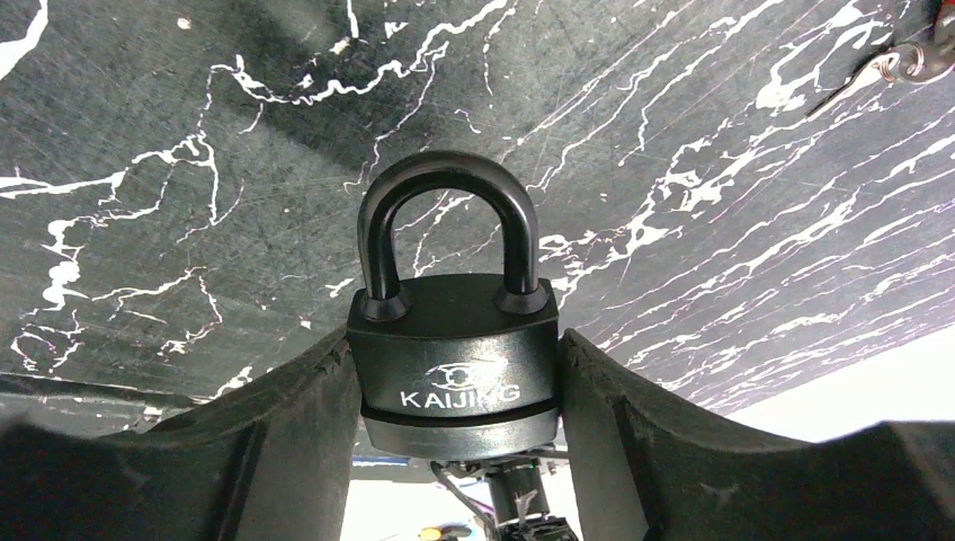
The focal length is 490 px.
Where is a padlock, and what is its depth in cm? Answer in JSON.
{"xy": [452, 333], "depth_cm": 11.7}
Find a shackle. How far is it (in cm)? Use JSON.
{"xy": [436, 169], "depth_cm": 10.3}
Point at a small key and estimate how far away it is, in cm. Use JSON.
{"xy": [883, 62], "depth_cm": 17.8}
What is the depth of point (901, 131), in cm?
21.8
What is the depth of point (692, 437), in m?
0.06
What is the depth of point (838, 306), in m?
0.39
